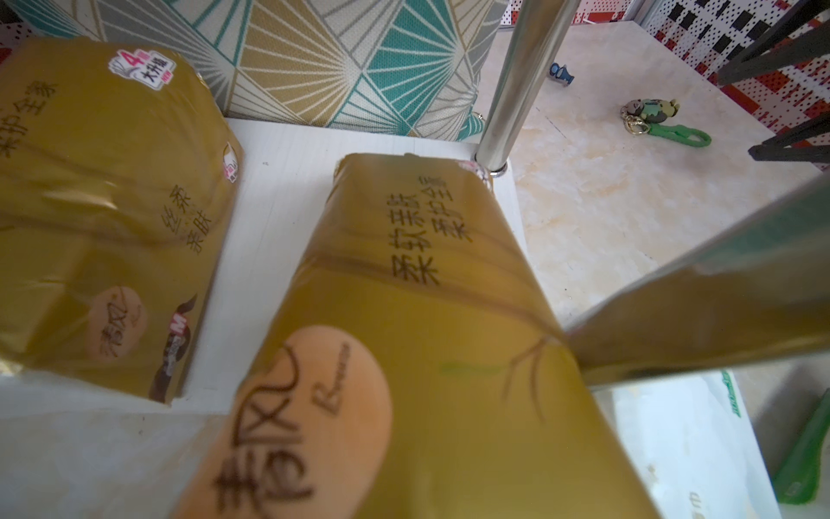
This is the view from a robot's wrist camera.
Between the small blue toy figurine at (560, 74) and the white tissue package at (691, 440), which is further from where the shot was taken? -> That's the small blue toy figurine.
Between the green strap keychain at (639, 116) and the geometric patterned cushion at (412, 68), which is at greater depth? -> The green strap keychain.
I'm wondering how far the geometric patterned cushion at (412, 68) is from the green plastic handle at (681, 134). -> About 42.1 cm, straight-line.
